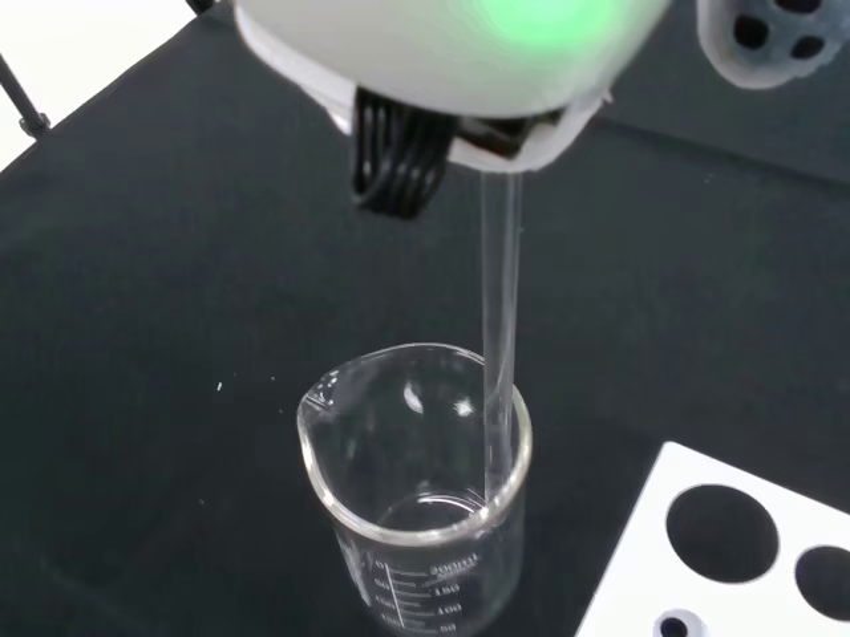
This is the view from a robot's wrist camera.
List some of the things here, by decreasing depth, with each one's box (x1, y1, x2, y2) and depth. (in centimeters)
- clear glass beaker: [298, 344, 531, 636], 27.9 cm
- white rack with holes: [576, 443, 850, 637], 22.3 cm

